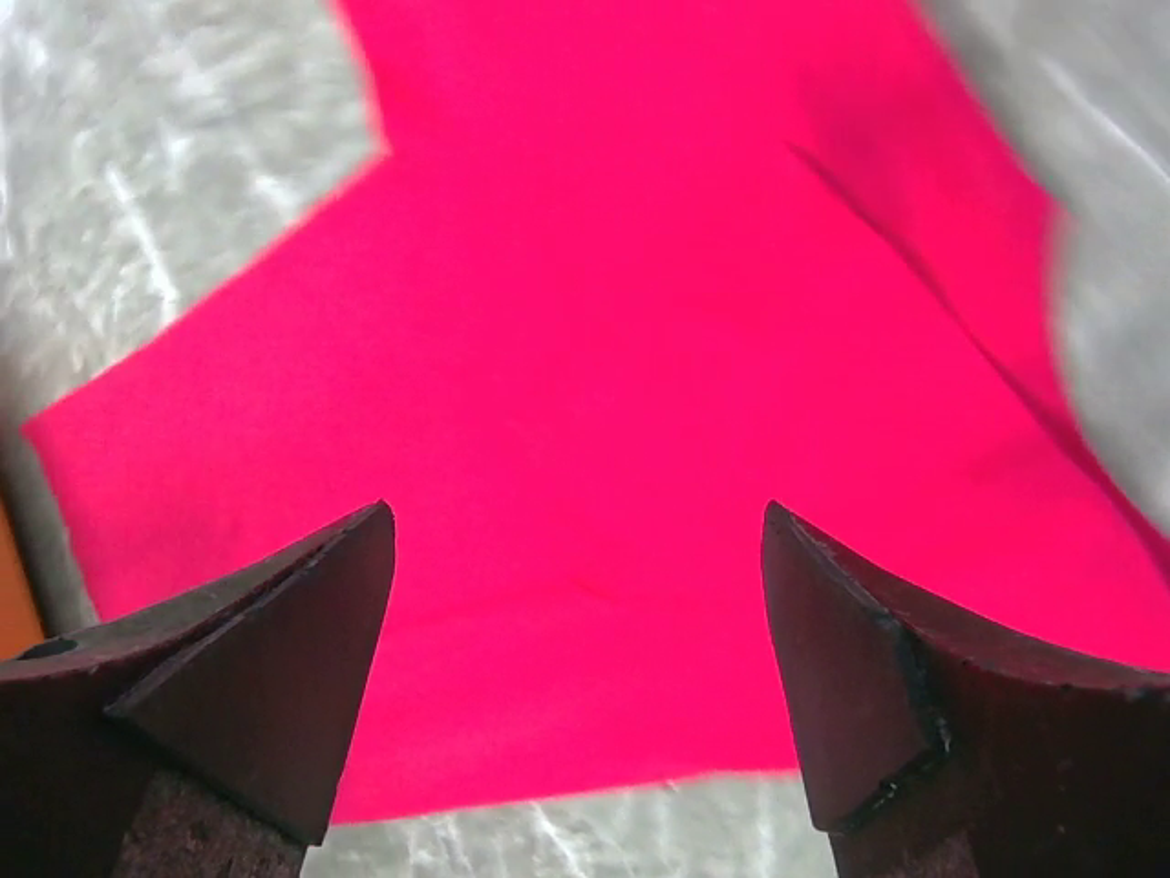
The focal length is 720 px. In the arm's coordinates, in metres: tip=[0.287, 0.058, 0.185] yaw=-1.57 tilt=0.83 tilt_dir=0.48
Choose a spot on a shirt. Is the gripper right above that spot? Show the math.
Shirt: pixel (640, 275)
Where the gripper would land: (773, 420)
Error right in the image ≈ -0.059 m
Error up in the image ≈ 0.060 m
Image right, in the arm's axes = (cos(yaw), sin(yaw)) = (cos(-1.57), sin(-1.57)) = (0.001, -1.000)
Image up, in the arm's axes = (-sin(yaw), cos(yaw)) = (1.000, 0.001)
Move = error right · image right + error up · image up = -0.059 · (0.001, -1.000) + 0.060 · (1.000, 0.001) = (0.060, 0.059) m
Target = tip + move = (0.287, 0.058) + (0.060, 0.059) = (0.347, 0.117) m
Length of the move = √(0.060² + 0.059²) = 0.084 m
Lined up (within 0.02 m)? 0.084 ≥ 0.02, so no
